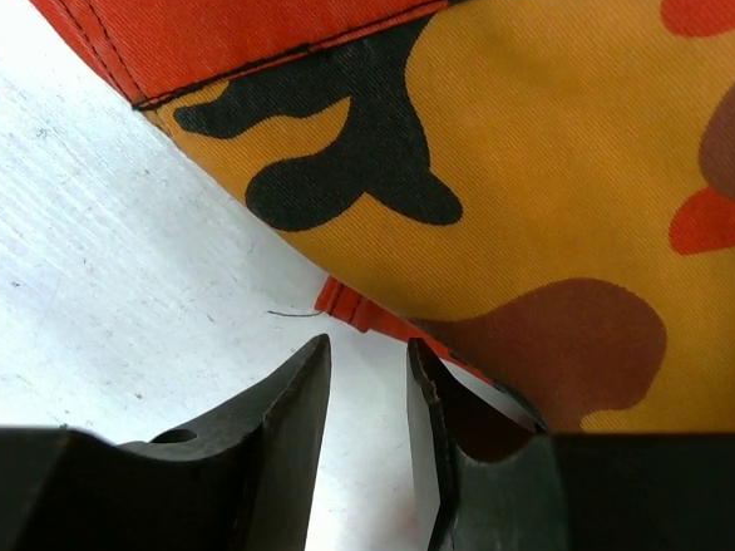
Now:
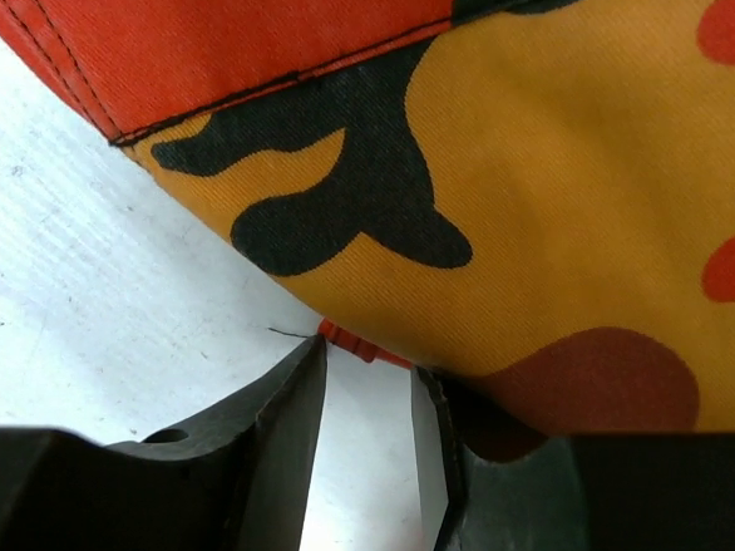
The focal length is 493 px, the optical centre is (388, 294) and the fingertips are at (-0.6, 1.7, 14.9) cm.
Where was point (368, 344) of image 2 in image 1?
[366, 303]
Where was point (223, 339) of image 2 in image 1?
[229, 302]
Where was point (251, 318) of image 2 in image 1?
[256, 281]
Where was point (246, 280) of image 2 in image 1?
[253, 244]
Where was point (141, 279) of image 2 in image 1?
[153, 241]
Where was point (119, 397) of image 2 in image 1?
[127, 360]
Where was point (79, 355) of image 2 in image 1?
[90, 318]
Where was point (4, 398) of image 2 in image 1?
[13, 360]
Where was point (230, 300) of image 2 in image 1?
[237, 264]
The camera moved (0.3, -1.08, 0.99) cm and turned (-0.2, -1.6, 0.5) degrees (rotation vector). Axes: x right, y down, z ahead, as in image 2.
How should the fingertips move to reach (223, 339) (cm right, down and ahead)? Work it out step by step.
Match in image 1: (229, 302)
Lens distortion: small
Corrected for the turn = (229, 302) rotated by (0.2, 1.6, -0.5) degrees = (244, 302)
Parallax in y = 302 − 339 = -37 px
Pixels from centre = 302 − 294 = 8 px
Depth = (focal length × move down − pixels from centre × move ahead) ÷ parallax = (493 × (-1.08) − 8 × 0.99) ÷ (-37) = (-532.44 − 7.92) ÷ (-37) = -540.36 ÷ (-37) = 14.6 cm
Right of the camera = (x − centre x) × depth ÷ focal length = (223 − 388) × 14.6 ÷ 493 = -4.9 cm
Down from the camera = (y − centre y) × depth ÷ focal length = (339 − 294) × 14.6 ÷ 493 = 1.3 cm
From the fingertips = (right, down, depth) − fingertips = (-4.9, 1.3, 14.6) − (-0.6, 1.7, 14.9) = (-4.3, -0.4, -0.3) cm
Between the fingers? maybe
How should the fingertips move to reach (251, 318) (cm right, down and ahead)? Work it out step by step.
Match in image 1: (256, 281)
Lens distortion: small
Corrected for the turn = (256, 281) rotated by (0.2, 1.6, -0.5) degrees = (271, 280)
Parallax in y = 280 − 318 = -38 px
Pixels from centre = 280 − 294 = -14 px
Depth = (focal length × move down − pixels from centre × move ahead) ÷ parallax = (493 × (-1.08) − (-14) × 0.99) ÷ (-38) = (-532.44 − (-13.86)) ÷ (-38) = -518.58 ÷ (-38) = 13.6 cm
Right of the camera = (x − centre x) × depth ÷ focal length = (251 − 388) × 13.6 ÷ 493 = -3.8 cm
Down from the camera = (y − centre y) × depth ÷ focal length = (318 − 294) × 13.6 ÷ 493 = 0.7 cm
From the fingertips = (right, down, depth) − fingertips = (-3.8, 0.7, 13.6) − (-0.6, 1.7, 14.9) = (-3.2, -1.0, -1.3) cm
Between the fingers? maybe
